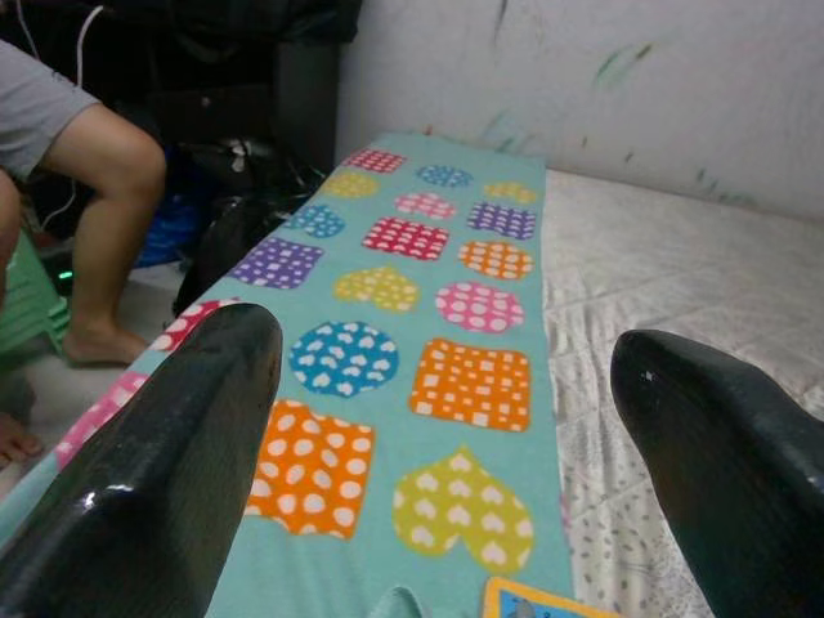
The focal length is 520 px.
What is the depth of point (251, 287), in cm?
72.6
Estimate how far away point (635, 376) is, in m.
0.093
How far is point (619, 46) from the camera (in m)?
1.269
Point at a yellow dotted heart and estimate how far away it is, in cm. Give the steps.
Pixel: (393, 292)
Edges: (341, 277), (417, 295)
Size in the image = √((417 − 341)² + (295 − 277)²) = 78 px
Actual size ≈ 11.8 cm
Distance from the camera = focal length × actual size ÷ size in the image = 520 × 11.8 ÷ 78 = 78.7 cm
